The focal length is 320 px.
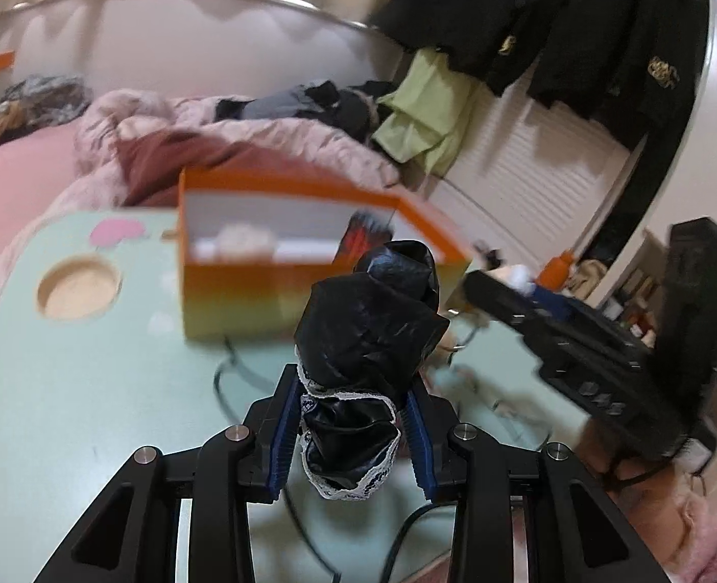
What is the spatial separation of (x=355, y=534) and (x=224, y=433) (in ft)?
0.36

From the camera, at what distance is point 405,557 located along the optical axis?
124mm

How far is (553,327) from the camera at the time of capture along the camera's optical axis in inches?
4.84

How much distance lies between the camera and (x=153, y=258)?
0.23 m

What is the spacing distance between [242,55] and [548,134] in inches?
45.45

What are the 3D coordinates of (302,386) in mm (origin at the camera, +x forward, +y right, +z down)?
(105, -19, 33)

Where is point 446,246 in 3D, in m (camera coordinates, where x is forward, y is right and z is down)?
(0.294, 0.084, -0.044)

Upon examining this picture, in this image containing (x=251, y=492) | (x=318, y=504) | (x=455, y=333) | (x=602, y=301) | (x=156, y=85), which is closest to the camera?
(x=251, y=492)

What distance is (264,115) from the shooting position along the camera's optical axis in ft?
2.98

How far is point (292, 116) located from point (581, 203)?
3.127 feet

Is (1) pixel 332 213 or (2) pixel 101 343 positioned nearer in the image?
(2) pixel 101 343

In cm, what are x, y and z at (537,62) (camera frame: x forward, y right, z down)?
(66.9, 56.2, -70.7)

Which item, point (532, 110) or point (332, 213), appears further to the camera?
point (532, 110)

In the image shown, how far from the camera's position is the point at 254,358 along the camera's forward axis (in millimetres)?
196

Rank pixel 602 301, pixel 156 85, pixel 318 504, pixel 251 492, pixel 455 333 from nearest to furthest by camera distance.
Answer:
pixel 251 492
pixel 318 504
pixel 455 333
pixel 602 301
pixel 156 85

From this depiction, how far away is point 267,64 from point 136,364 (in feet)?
4.31

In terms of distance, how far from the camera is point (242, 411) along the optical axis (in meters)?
0.17

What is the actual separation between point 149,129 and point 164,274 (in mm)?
360

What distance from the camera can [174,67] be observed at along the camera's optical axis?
827 millimetres

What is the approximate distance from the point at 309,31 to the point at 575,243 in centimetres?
128.1

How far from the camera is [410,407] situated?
3.69 inches

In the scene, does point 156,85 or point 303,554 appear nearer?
point 303,554

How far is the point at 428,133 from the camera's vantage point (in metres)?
1.04
